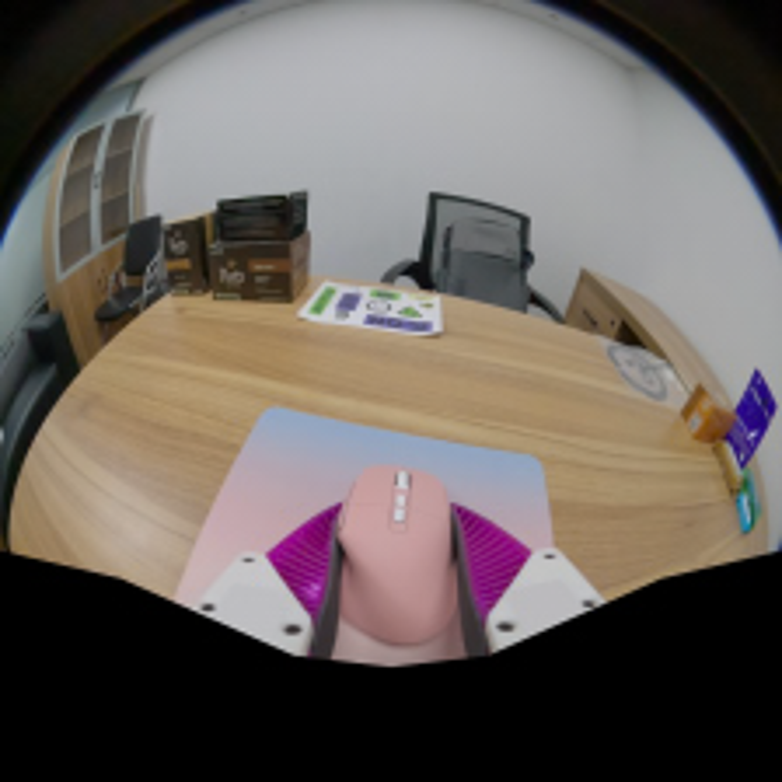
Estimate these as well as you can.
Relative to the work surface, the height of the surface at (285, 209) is 14.9 cm.
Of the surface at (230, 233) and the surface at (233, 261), the surface at (230, 233) is higher.
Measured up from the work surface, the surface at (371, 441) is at 0.0 cm.
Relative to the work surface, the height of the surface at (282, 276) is 4.5 cm.
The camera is 20.8 cm above the work surface.
